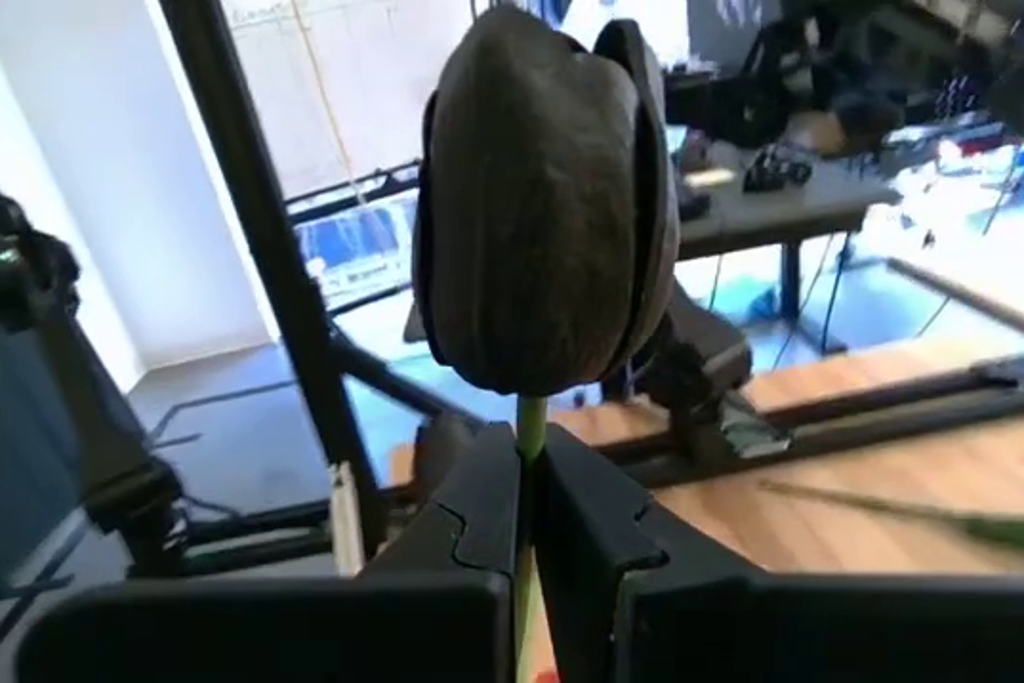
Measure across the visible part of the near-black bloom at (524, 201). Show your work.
Actual size: about 3.7 cm
Edge pixels: (419, 192), (678, 216)
Size in pixels = sqrt((678 - 419)^2 + (216 - 192)^2) = 260 px
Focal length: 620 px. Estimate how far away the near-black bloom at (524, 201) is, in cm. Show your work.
Distance from the camera = focal length * actual size / size in pixels = 620 * 3.7 / 260 = 8.8 cm
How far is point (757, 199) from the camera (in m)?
1.00
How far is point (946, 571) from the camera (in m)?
0.49
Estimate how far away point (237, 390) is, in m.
3.02
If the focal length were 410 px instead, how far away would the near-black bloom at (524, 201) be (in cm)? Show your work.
Distance from the camera = focal length * actual size / size in pixels = 410 * 3.7 / 260 = 5.8 cm
